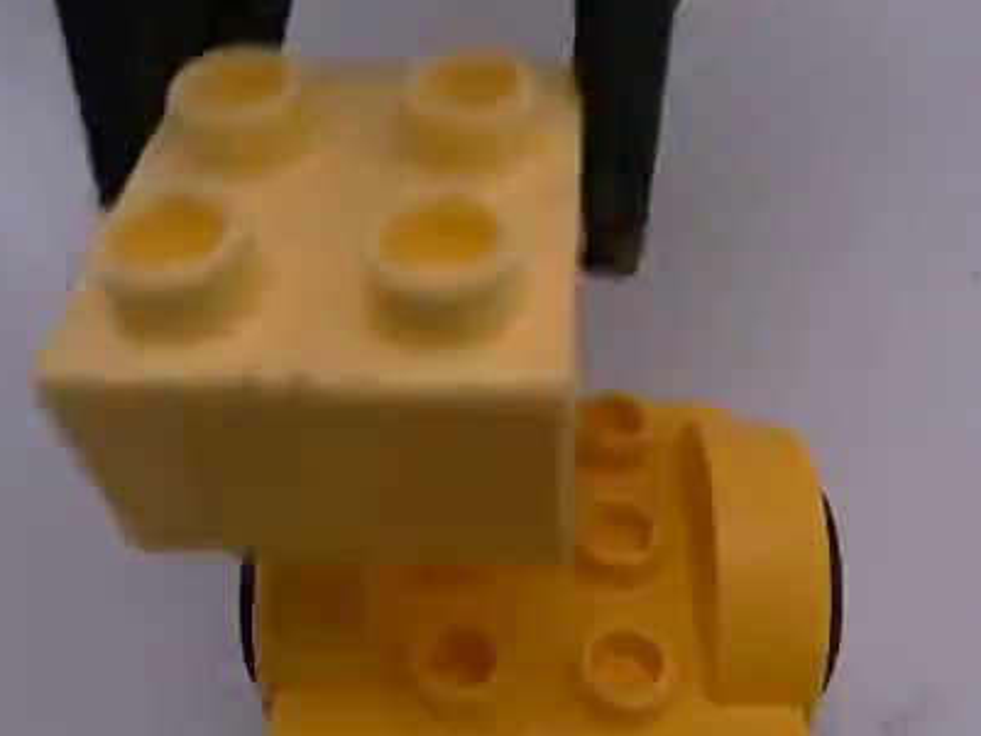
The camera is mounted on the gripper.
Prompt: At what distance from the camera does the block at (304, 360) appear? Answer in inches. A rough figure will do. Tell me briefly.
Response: I'd estimate 2 inches.

